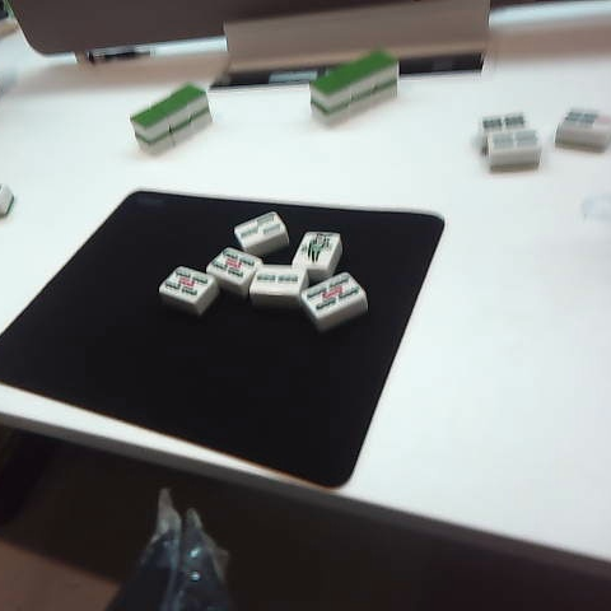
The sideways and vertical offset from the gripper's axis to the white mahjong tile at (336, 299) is 8.2 centimetres right and 15.5 centimetres down.
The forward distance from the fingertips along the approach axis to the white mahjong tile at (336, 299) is 33.1 centimetres.
